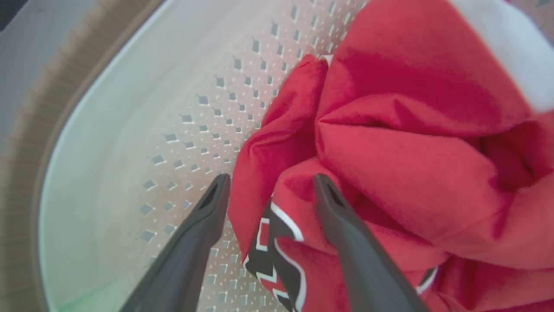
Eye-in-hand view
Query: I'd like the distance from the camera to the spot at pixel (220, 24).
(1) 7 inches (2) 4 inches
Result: 2
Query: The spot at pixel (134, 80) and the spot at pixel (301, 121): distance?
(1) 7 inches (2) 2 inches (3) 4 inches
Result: 3
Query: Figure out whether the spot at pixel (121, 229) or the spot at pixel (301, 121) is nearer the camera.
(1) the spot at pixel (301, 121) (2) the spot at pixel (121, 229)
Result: 2
